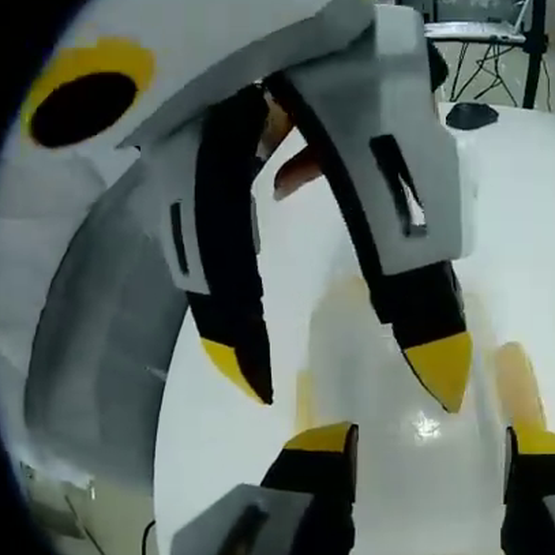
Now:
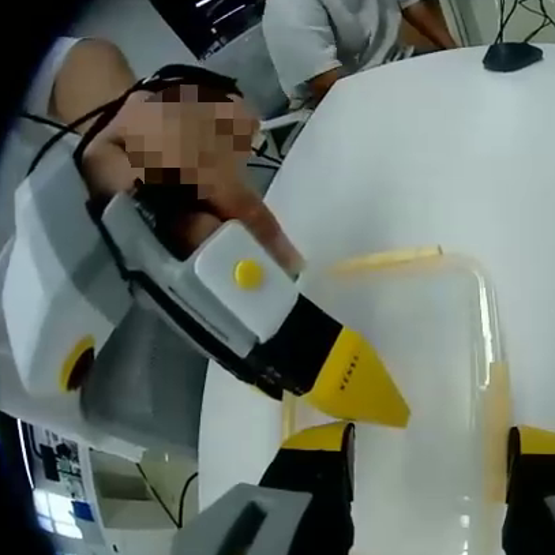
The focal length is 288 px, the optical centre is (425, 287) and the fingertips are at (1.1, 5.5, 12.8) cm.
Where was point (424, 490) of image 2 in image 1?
[417, 500]
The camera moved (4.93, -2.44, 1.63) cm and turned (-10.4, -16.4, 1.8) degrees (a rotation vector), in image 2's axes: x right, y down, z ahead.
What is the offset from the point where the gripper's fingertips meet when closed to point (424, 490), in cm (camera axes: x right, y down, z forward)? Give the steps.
Same point in image 1: (417, 500)
Lens distortion: large, but it mostly cancels out here
Without the rotation = (417, 500) rotated by (10.4, 16.4, -1.8) degrees = (503, 432)
Parallax in x = 503 - 424 = 79 px
Pixels from centre = 503 - 425 = 78 px
Depth = (focal length × move right - pixels from centre × move ahead) / parallax = (288 × 4.93 - 78 × 1.63) / 79 = (1419.84 - 127.14) / 79 = 1292.7 / 79 = 16.4 cm
Right of the camera ≈ -0.1 cm
Down from the camera ≈ 14.1 cm
From the fingertips = (right, down, depth) - fingertips = (-0.1, 14.1, 16.4) - (1.1, 5.5, 12.8) = (-1.2, 8.6, 3.6) cm
If I closed now, would that point be between the fingertips? no
